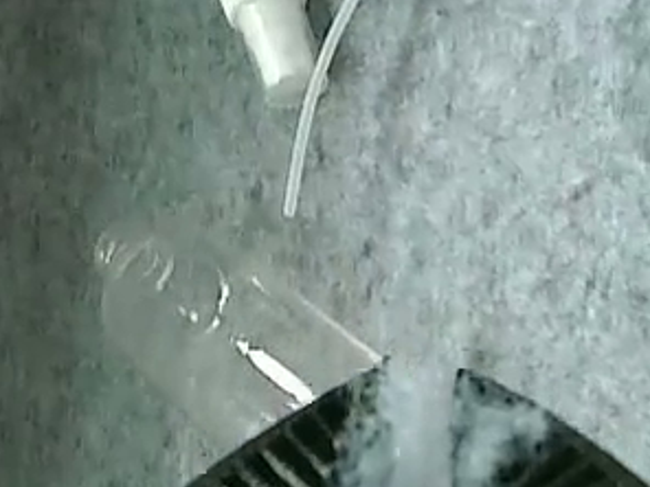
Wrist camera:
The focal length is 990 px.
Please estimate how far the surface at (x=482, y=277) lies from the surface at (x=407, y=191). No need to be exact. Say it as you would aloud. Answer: thirty-two millimetres
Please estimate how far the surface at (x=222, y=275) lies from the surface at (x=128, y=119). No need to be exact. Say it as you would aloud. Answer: seventy-two millimetres
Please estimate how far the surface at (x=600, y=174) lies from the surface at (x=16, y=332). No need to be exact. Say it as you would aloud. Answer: two hundred fifty-six millimetres
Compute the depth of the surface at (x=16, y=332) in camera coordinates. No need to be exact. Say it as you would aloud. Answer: three hundred eighty-nine millimetres
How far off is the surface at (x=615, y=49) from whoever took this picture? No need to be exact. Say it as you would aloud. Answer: two hundred eight millimetres
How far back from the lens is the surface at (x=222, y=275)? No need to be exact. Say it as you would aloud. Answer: three hundred three millimetres
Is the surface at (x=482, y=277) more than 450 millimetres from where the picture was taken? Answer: nope
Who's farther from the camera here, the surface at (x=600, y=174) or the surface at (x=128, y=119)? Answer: the surface at (x=128, y=119)
